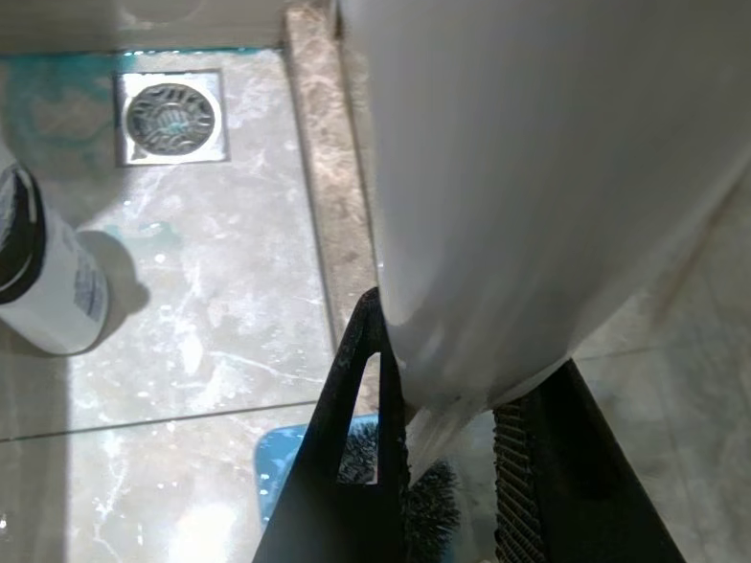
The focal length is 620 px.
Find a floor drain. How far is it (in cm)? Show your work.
Location: (172, 129)
Edges: (119, 120), (222, 115)
Span in pixels = √((222 - 119)² + (120 - 115)²) = 103 px
Real span ≈ 9.3 cm
Distance from the camera = focal length × real span / span in pixels = 620 × 9.3 / 103 = 56.0 cm
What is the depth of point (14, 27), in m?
0.54
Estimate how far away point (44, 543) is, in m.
0.46
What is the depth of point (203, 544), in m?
0.48
